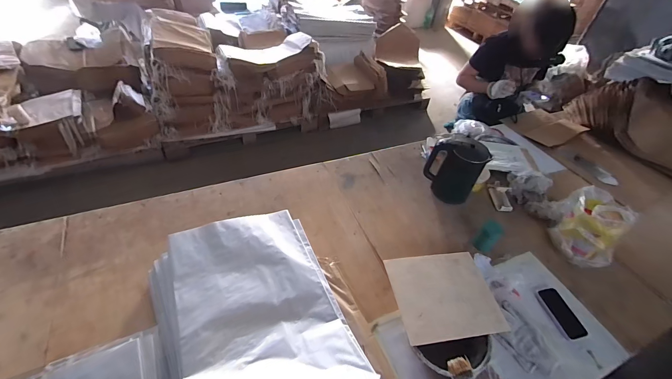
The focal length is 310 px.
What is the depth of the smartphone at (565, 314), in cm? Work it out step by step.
Opposite edges: (544, 288), (580, 338)
True size parallel to the image plane ≈ 17.8 cm
Apparent size = √((580 - 544)² + (338 - 288)²) = 62 px
Distance = focal length · true size / apparent size = 310 · 17.8 / 62 = 89.0 cm
